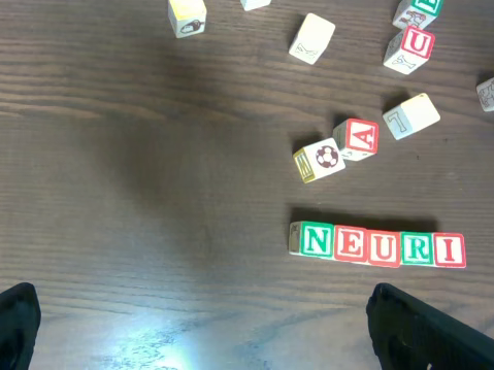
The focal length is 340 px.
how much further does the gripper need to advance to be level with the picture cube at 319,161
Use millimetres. roughly 207 millimetres
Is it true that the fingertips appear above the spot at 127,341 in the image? yes
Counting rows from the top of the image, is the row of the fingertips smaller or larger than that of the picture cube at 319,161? larger
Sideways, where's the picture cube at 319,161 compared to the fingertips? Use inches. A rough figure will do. 4 inches right
